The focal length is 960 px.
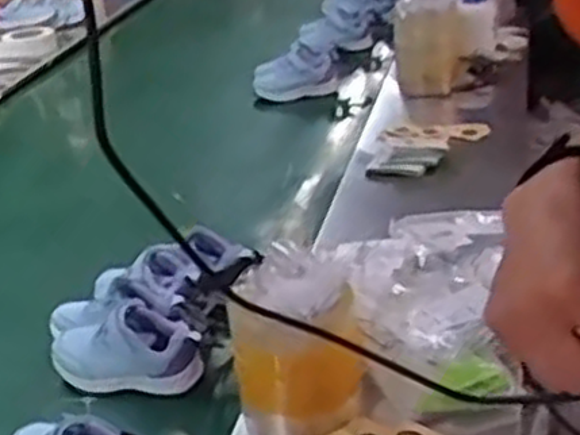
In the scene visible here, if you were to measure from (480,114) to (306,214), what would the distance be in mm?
481

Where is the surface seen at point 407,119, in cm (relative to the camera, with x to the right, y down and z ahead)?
(17.7, -14.8, 147.6)

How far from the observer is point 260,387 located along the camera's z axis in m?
0.791

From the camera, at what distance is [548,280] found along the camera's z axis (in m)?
0.495

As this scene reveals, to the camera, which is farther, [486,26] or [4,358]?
[486,26]

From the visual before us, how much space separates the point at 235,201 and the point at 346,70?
507 mm

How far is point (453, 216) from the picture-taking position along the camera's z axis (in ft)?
3.574

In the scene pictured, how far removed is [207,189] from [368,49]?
69.0 cm

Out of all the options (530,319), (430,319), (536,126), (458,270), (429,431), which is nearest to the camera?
(530,319)

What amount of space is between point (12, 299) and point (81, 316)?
164 millimetres

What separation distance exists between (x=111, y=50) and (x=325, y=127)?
0.641m

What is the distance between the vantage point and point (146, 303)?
3.166 feet

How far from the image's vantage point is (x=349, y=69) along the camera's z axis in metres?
1.764

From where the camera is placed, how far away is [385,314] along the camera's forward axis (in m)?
0.885

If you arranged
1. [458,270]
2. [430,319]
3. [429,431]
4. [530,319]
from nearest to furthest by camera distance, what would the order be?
1. [530,319]
2. [429,431]
3. [430,319]
4. [458,270]

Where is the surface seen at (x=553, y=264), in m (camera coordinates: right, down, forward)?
(0.135, 0.024, 0.501)

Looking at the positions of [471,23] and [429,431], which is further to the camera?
[471,23]

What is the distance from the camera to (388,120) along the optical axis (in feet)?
4.912

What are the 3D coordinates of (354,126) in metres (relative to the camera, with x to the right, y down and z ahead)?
(0.110, -0.155, 1.660)

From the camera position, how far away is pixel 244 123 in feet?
5.093

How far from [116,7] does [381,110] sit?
1319mm

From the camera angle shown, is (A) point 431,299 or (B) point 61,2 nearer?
(A) point 431,299

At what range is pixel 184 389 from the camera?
91.2 cm
